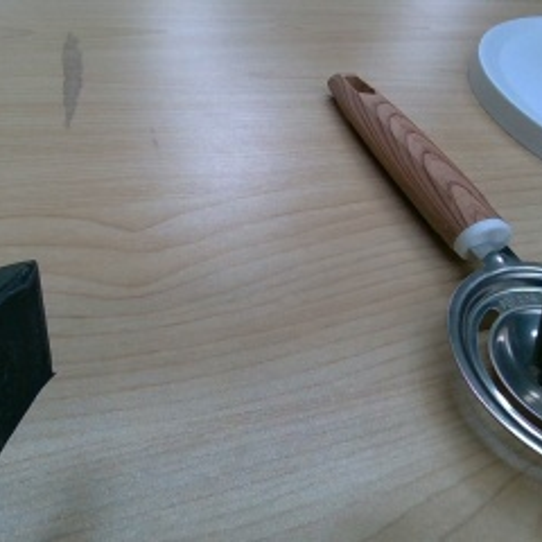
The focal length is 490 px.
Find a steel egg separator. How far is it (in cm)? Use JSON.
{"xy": [497, 301], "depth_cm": 14.9}
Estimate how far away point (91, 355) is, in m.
0.135
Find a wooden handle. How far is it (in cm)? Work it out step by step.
Position in the image: (448, 197)
Edges: (392, 175), (432, 142)
Apparent size = √((432 − 392)² + (175 − 142)²) = 52 px
Real size ≈ 1.9 cm
Depth = focal length × real size / apparent size = 490 × 1.9 / 52 = 17.9 cm
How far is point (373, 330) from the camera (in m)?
0.150
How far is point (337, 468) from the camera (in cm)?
12.1
